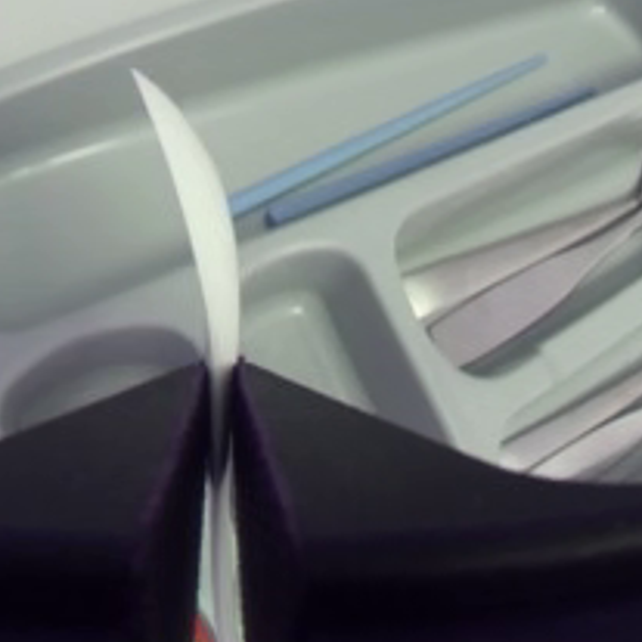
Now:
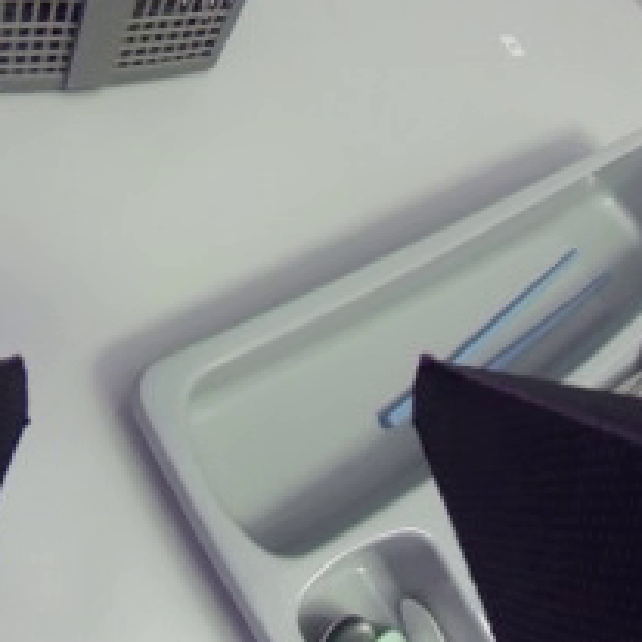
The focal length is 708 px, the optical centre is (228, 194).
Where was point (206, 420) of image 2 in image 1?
out of view
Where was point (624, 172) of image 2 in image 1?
out of view
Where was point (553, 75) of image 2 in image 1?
out of view
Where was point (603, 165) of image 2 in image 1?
out of view
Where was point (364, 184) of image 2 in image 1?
out of view
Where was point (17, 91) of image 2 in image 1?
out of view
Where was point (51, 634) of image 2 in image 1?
out of view
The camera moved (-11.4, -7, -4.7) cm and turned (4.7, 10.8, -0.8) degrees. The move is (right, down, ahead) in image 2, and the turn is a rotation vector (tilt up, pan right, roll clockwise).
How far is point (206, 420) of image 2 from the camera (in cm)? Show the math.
Same point in image 1: out of view, so can't triangulate
Depth: about 26.0 cm
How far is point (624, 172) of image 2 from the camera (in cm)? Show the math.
Same point in image 1: out of view, so can't triangulate
Depth: about 38.3 cm
